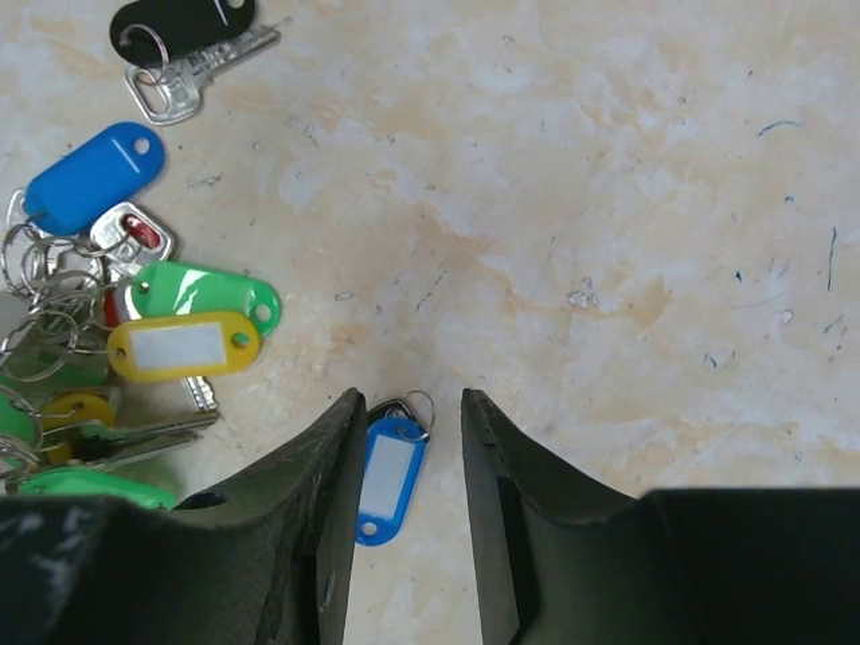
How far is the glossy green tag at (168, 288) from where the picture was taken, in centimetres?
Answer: about 17.7cm
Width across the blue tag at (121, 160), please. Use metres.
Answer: about 0.022m
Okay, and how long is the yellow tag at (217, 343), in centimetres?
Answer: about 4.9cm
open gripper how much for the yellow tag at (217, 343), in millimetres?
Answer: about 21mm
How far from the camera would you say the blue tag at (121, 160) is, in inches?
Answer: about 6.9in
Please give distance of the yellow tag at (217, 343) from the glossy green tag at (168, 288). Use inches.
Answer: about 1.0in
